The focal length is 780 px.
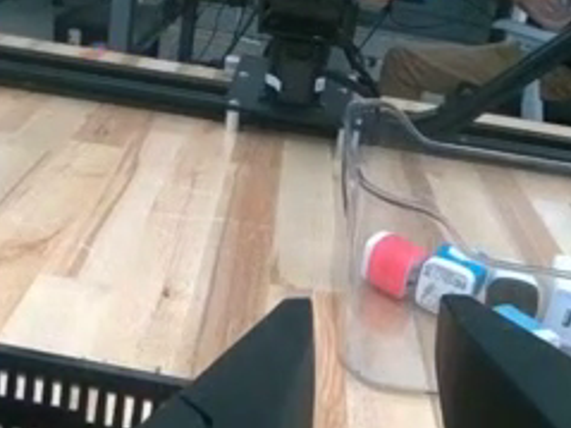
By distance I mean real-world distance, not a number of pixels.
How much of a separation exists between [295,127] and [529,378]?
0.69 m

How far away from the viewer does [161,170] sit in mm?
628

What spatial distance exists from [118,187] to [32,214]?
78 mm

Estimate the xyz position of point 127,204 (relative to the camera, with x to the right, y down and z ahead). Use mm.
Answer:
(-113, -7, 562)

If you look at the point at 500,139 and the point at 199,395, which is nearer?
the point at 199,395

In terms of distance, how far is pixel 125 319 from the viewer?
0.43 m

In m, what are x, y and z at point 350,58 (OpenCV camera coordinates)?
(0.062, -0.150, 0.744)

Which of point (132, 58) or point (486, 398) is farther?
point (132, 58)

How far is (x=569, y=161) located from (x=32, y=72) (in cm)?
54.2

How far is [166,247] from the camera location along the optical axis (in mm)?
509

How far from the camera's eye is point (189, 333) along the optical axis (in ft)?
1.40

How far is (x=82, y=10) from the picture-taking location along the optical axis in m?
2.78

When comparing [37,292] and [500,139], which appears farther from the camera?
[500,139]

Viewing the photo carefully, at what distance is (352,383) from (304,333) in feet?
1.06

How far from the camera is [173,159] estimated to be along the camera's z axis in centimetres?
65.4

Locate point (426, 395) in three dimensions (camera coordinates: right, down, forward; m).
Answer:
(0.074, 0.095, 0.407)

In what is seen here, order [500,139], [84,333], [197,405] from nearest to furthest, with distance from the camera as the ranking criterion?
[197,405]
[84,333]
[500,139]

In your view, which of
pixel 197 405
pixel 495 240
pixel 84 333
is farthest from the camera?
pixel 495 240

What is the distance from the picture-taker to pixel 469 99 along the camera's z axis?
0.77 meters

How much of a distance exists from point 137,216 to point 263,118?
240mm

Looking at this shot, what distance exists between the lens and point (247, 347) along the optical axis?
0.09 metres

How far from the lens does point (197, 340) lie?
42.2 cm
